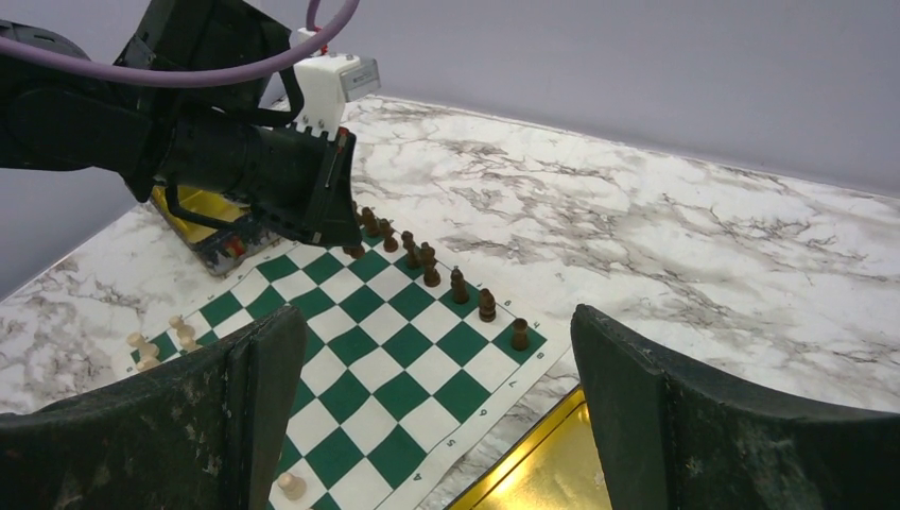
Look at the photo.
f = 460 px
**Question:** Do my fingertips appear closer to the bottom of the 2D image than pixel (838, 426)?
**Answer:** No.

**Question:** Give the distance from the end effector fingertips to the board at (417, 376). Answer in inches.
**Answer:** 11.0 inches.

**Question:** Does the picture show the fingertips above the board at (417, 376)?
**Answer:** Yes.

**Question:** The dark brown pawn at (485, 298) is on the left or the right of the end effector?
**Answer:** Right.

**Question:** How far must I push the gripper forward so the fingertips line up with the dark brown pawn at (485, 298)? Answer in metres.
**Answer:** 0.162 metres.

